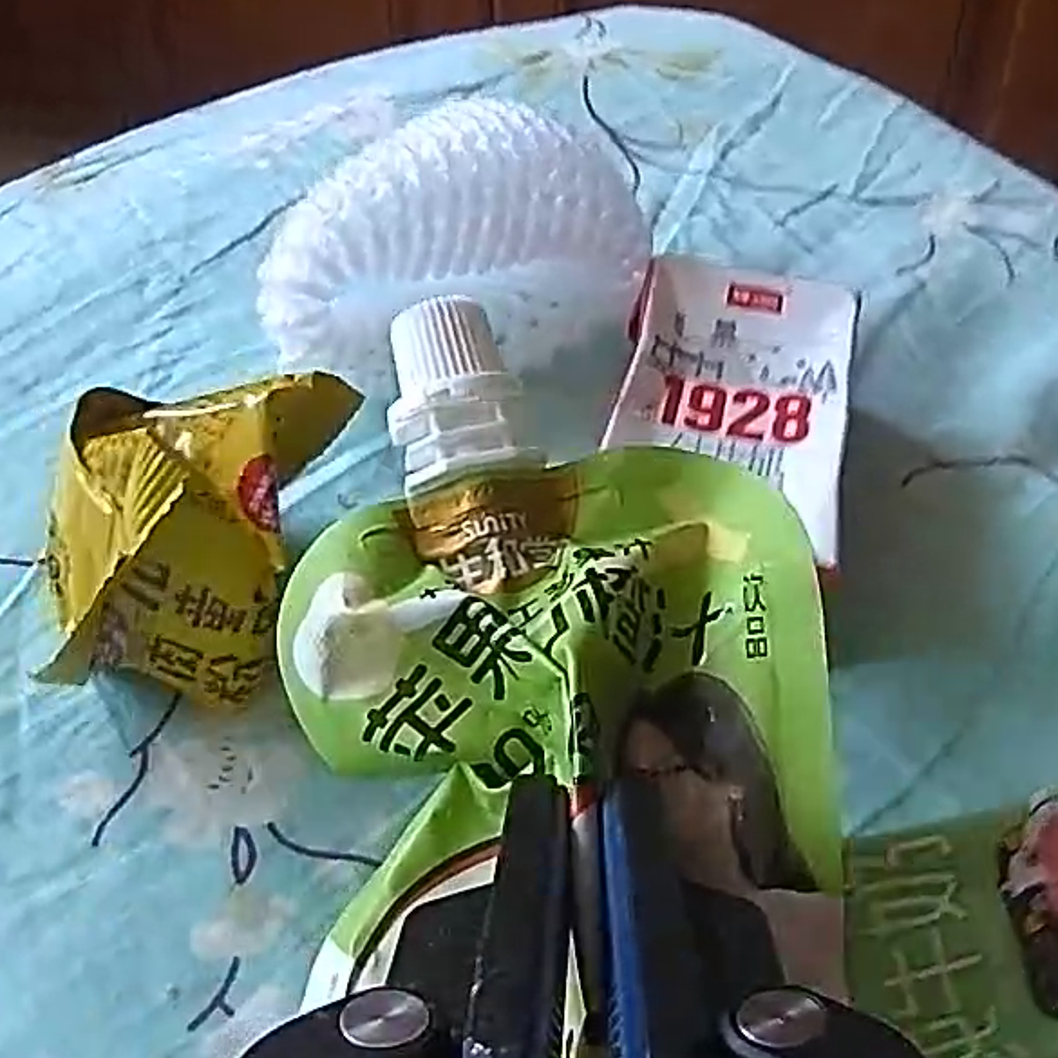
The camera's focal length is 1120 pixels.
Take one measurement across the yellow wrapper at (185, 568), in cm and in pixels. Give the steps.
Physical size ~ 5.2 cm
Opposite edges: (164, 688), (216, 393)
Size in pixels = sqrt((216 - 164)**2 + (688 - 393)**2) = 300 px
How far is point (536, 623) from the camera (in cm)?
12.4
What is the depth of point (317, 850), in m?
0.178
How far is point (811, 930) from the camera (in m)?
0.105
